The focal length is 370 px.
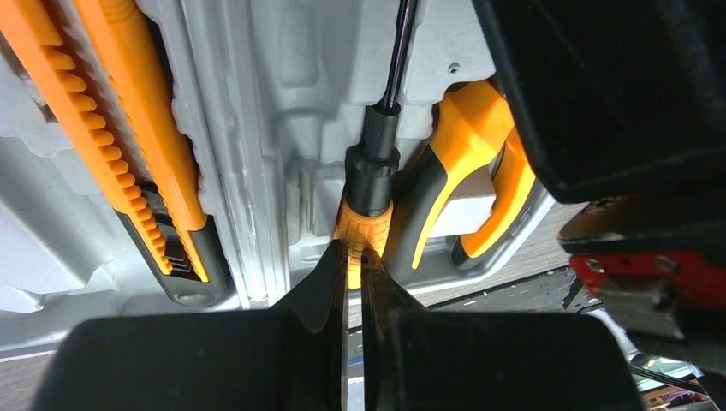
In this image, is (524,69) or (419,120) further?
(419,120)

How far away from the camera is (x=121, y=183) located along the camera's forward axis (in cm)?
9.8

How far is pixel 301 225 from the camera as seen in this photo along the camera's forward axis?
13.6 centimetres

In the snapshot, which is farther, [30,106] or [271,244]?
[271,244]

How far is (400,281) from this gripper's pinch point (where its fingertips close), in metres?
0.035

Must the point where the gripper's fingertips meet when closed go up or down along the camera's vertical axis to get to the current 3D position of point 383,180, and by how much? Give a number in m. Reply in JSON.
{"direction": "up", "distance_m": 0.027}

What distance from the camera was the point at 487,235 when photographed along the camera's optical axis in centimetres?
16.3

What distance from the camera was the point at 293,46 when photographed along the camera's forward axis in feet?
0.281

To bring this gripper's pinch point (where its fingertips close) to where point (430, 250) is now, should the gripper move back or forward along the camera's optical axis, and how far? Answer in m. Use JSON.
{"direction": "forward", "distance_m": 0.043}

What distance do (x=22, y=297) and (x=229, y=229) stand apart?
0.089 metres

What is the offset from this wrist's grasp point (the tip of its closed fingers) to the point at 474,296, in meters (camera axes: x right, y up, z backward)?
(0.089, -0.051, -0.132)

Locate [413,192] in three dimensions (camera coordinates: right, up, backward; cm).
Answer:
(1.8, 0.5, -13.5)

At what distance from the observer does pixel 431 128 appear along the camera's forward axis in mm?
119

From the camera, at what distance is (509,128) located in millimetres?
113

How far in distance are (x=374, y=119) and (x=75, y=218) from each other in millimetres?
102

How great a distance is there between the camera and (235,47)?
0.076 meters

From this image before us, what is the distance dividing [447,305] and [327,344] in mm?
229

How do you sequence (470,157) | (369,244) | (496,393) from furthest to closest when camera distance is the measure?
(369,244), (470,157), (496,393)

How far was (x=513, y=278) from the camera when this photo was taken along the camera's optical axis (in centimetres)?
27.3

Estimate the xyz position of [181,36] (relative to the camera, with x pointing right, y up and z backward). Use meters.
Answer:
(-0.036, 0.033, -0.072)

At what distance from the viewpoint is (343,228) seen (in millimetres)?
138

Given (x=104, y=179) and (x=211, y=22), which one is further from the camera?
(x=104, y=179)

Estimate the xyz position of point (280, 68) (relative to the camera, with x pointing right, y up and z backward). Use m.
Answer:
(-0.019, 0.032, -0.086)

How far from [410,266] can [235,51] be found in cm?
11.4

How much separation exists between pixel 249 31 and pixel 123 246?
0.107 metres

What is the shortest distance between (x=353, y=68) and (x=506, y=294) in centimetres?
25.5

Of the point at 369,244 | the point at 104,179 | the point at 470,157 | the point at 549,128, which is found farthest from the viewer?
the point at 369,244
